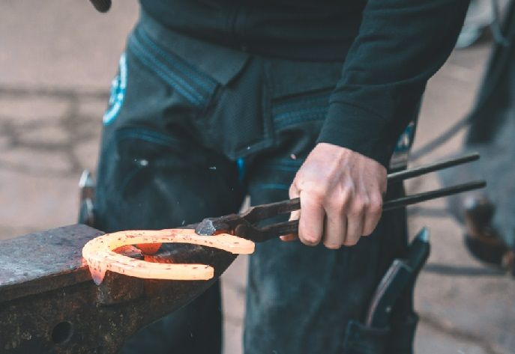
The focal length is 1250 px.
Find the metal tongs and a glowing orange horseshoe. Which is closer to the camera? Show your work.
Metal tongs: pixel (291, 227), depth ≈ 125.2 cm
Glowing orange horseshoe: pixel (151, 269), depth ≈ 107.6 cm
Comparison: 107.6 < 125.2
Closer: glowing orange horseshoe
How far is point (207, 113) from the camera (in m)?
1.367
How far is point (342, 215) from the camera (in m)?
1.230
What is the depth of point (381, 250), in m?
1.383
